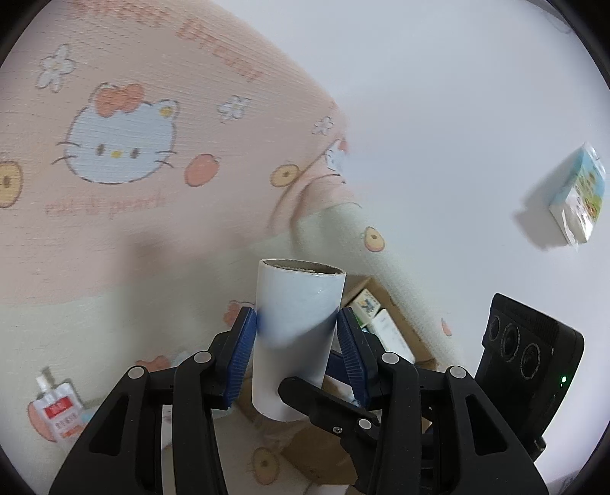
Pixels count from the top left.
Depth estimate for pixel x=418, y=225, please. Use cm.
53.2 cm

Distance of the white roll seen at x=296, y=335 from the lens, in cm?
11.2 cm

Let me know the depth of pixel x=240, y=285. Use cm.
47.7 cm

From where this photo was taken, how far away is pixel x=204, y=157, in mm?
362 mm

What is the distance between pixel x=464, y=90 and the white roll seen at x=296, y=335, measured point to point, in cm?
69.6 cm

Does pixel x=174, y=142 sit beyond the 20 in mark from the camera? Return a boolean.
False

